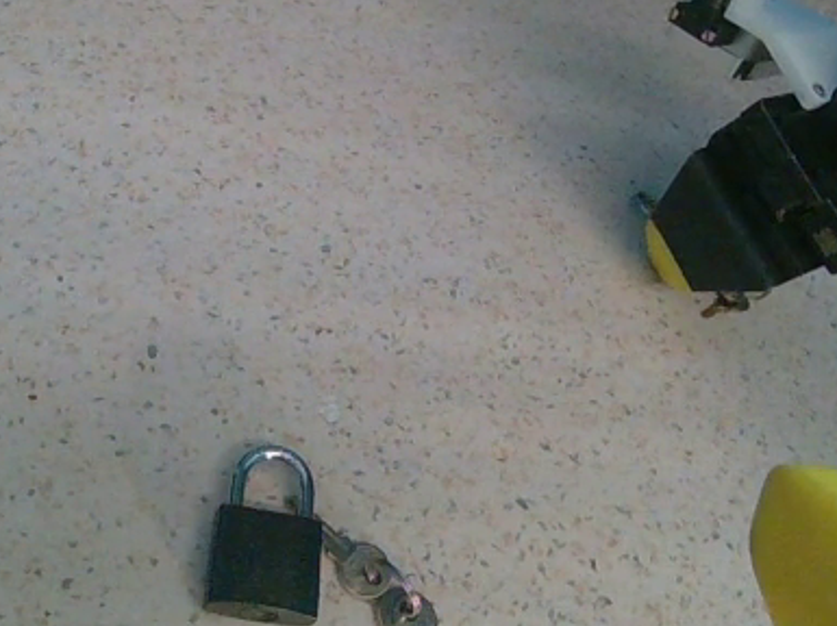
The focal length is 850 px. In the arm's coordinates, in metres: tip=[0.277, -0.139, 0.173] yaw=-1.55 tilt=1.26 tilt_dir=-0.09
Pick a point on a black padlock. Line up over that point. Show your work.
Black padlock: at (266, 548)
Where the gripper would land: below the image
Gap right in the image ≈ 0.032 m
Gap up in the image ≈ 0.055 m
Image right, in the arm's axes = (cos(yaw), sin(yaw)) = (cos(-1.55), sin(-1.55)) = (0.021, -1.000)
Image up, in the arm's axes = (-sin(yaw), cos(yaw)) = (1.000, 0.021)
Move = gap right × image right + gap up × image up = 0.032 × (0.021, -1.000) + 0.055 × (1.000, 0.021) = (0.056, -0.031) m
Target = tip + move = (0.277, -0.139) + (0.056, -0.031) = (0.333, -0.170) m
Length of the move = √(0.056² + (-0.031)²) = 0.064 m
Already lined up (within 0.02 m)? 0.064 ≥ 0.02, so no
